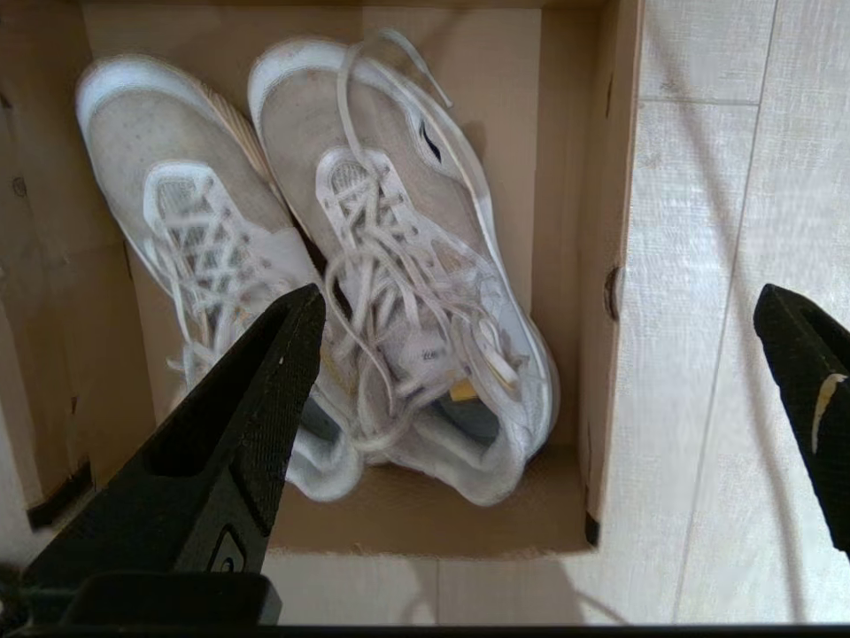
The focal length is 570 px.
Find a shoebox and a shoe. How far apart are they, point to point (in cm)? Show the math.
Shoebox: pixel (532, 60), depth ≈ 35.5 cm
Shoe: pixel (371, 156), depth ≈ 32.1 cm
Difference in the image plane ≈ 11.7 cm
Depth difference = 35.5 − 32.1 = 3.4 cm
Total distance = √(difference in the image plane² + depth difference²) = √(11.7² + 3.4²) = 12.2 cm
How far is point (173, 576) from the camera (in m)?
0.06
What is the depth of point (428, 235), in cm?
32.9
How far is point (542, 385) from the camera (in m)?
0.35
